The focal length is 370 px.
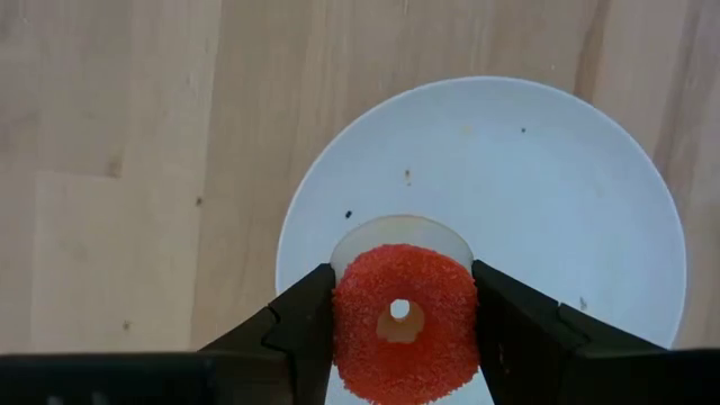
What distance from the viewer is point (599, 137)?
16.9 centimetres

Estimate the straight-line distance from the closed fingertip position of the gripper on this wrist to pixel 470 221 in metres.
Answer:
0.089

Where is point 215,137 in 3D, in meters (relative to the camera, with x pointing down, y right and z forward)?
(-0.035, -0.076, 0.186)

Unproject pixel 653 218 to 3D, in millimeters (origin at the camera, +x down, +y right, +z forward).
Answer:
(6, 138, 172)

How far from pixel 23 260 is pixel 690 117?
35.6 centimetres

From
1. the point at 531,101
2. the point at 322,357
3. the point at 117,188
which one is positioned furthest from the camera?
the point at 117,188

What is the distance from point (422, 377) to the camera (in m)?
0.086

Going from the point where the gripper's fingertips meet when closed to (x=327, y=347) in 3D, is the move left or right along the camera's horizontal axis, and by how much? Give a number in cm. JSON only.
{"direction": "left", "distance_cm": 1.9}

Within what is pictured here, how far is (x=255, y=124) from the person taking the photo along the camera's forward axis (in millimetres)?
185

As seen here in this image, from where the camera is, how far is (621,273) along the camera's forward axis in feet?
0.602

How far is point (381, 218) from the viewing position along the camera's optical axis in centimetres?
10.4

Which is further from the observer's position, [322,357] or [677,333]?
[677,333]

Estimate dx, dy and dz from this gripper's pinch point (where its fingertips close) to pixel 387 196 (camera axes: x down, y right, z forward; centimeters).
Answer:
(-2.4, 0.2, 7.6)

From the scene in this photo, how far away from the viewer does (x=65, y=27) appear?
7.18 inches

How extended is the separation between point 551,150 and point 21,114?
0.885 feet

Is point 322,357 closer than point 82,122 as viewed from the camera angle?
Yes

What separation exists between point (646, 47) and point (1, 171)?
0.336m

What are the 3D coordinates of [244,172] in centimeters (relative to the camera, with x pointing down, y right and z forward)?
(-1.7, -6.1, 18.8)

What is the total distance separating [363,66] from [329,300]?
0.436ft

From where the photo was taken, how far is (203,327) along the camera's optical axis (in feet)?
0.645

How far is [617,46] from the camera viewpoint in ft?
0.585

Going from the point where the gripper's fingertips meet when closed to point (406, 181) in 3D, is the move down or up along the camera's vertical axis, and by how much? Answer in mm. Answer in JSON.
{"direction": "up", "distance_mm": 31}

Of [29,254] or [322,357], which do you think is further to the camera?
[29,254]

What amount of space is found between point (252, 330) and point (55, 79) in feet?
0.664

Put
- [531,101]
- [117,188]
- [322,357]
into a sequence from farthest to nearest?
1. [117,188]
2. [531,101]
3. [322,357]

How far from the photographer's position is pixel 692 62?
0.178 meters

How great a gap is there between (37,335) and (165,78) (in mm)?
158
